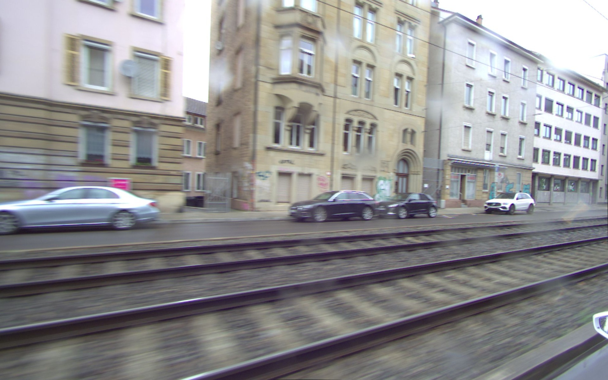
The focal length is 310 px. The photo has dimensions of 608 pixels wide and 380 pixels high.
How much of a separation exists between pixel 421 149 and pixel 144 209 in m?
19.8

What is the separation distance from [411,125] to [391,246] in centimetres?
1761

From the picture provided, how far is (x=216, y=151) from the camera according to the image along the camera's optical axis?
22614mm

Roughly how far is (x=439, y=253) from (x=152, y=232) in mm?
7590

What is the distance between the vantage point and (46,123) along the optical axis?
12297 millimetres

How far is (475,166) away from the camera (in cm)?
2774

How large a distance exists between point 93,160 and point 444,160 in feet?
77.5

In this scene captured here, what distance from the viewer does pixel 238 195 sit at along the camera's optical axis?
1820 cm

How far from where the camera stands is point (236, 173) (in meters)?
20.0

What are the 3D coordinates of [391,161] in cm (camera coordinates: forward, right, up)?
(2205, 600, 212)

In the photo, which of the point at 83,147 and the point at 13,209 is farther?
the point at 83,147

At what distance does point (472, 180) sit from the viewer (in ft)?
91.4

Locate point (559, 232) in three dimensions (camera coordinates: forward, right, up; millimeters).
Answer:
(11067, 8994, -1366)

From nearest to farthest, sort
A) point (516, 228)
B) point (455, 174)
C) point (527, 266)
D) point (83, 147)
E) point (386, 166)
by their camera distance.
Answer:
point (527, 266), point (516, 228), point (83, 147), point (386, 166), point (455, 174)

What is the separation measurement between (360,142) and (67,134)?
1572 cm

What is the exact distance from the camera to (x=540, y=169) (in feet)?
122

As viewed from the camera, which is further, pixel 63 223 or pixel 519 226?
pixel 519 226

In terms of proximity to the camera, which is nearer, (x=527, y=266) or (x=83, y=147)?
(x=527, y=266)

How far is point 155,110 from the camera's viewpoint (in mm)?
14239

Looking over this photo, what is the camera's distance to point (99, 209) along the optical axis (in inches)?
393

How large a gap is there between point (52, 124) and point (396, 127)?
19367 mm

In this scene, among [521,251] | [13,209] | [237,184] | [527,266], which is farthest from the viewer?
[237,184]

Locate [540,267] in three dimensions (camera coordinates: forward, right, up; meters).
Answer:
(6.29, 4.72, -1.45)
